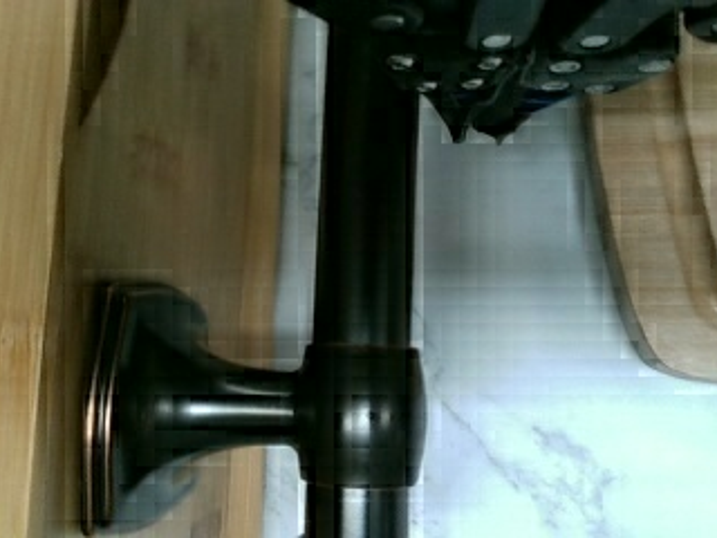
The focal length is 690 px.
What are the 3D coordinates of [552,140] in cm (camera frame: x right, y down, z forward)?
(6.1, -4.1, 22.1)

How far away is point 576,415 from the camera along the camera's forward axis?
0.209 meters

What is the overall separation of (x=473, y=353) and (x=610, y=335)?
0.041 m

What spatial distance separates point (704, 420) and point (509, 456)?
0.184 ft

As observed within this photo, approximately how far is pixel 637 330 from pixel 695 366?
0.057 ft

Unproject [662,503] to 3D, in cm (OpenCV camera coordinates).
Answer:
(8.7, 6.7, 20.2)

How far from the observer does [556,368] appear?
21.2cm

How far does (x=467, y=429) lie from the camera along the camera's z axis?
8.41 inches

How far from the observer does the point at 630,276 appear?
19.8 centimetres

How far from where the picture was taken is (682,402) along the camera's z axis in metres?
0.205

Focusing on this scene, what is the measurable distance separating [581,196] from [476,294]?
0.045 meters

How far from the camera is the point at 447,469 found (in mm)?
213

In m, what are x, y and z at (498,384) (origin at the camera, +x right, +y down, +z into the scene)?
(0.043, 0.035, 0.214)

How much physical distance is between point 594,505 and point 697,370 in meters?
0.049

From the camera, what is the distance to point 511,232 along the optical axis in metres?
0.219

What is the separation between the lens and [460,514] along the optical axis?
0.692 feet

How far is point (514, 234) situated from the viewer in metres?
0.219
